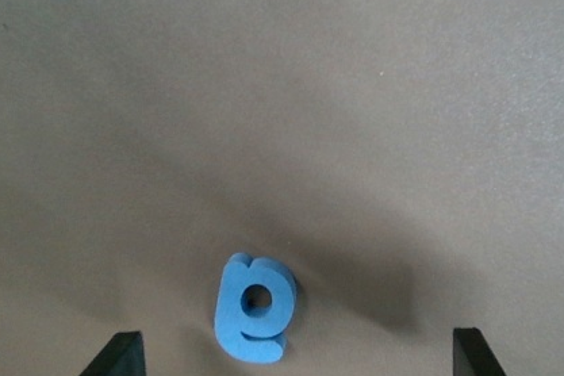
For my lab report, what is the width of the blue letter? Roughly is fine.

2 centimeters

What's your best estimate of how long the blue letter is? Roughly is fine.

3 centimeters

